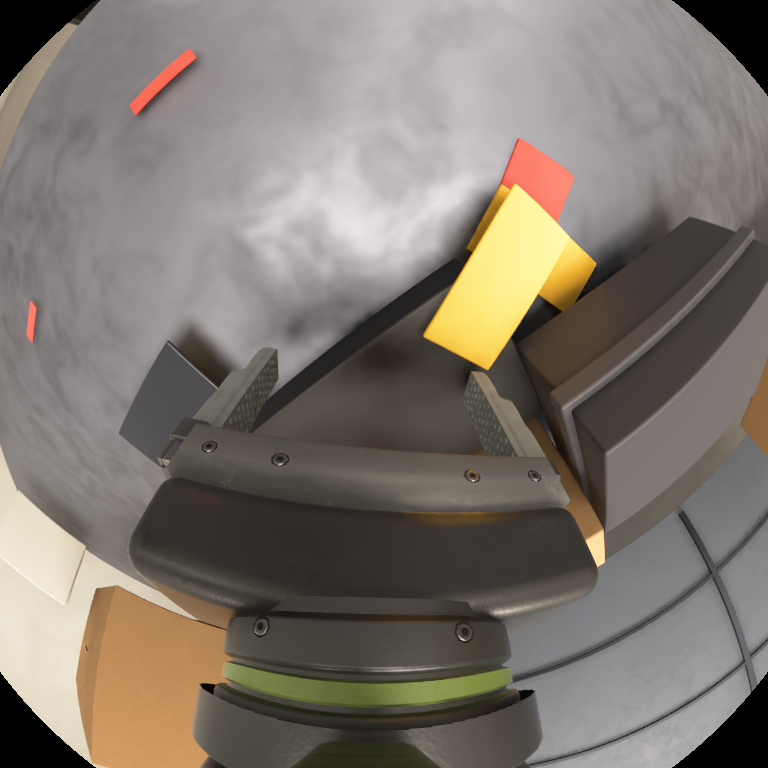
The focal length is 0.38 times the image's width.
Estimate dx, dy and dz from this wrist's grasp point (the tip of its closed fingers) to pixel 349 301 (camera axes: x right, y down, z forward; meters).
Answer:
(-0.016, -0.047, 0.016)

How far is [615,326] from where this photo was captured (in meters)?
0.13

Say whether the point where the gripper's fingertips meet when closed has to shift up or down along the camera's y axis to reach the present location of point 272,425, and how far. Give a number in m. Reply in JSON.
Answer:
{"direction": "down", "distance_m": 0.034}

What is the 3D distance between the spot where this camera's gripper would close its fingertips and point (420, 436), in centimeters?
6.6

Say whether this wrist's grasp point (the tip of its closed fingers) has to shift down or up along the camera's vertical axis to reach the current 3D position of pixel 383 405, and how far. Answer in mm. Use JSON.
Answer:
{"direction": "down", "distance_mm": 19}

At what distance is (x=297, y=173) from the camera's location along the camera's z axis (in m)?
0.13

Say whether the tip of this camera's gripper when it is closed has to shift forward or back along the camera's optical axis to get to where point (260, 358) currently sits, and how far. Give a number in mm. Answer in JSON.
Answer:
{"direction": "back", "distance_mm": 24}

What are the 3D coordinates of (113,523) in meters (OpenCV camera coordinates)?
(-0.559, 0.288, 0.359)

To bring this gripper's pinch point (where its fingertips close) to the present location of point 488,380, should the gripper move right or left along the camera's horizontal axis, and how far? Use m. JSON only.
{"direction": "right", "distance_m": 0.064}

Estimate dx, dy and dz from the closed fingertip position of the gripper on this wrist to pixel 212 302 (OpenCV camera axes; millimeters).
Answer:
(-111, -50, 5)

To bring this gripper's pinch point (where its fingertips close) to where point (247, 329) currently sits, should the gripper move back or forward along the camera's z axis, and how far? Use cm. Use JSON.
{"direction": "forward", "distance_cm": 1.9}

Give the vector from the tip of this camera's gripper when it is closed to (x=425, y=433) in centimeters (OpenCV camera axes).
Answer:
(3.5, 4.1, 3.8)

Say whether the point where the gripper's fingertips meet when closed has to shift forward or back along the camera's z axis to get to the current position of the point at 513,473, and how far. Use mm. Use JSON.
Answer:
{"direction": "back", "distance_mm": 89}

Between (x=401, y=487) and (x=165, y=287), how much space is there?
20.5 cm

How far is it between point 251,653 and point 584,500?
185mm

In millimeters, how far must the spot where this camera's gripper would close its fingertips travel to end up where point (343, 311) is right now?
50

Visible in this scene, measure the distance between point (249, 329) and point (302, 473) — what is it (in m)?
0.15

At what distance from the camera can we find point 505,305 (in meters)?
0.15

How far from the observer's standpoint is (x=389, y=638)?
29 millimetres

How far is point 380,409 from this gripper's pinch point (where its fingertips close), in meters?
0.03
